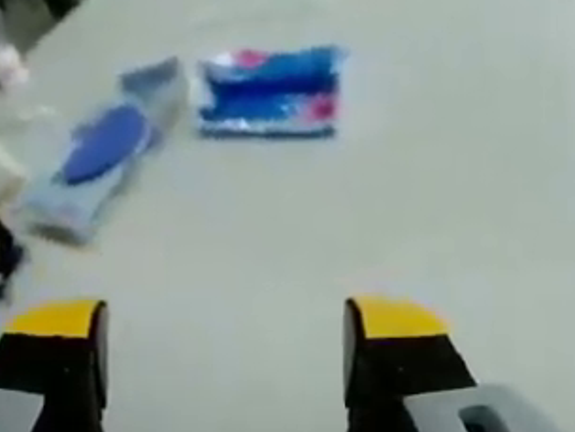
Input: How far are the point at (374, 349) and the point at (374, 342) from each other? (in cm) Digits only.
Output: 0.3
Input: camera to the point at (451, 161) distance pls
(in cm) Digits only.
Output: 24.5
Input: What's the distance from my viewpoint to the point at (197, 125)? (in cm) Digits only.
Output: 34.8
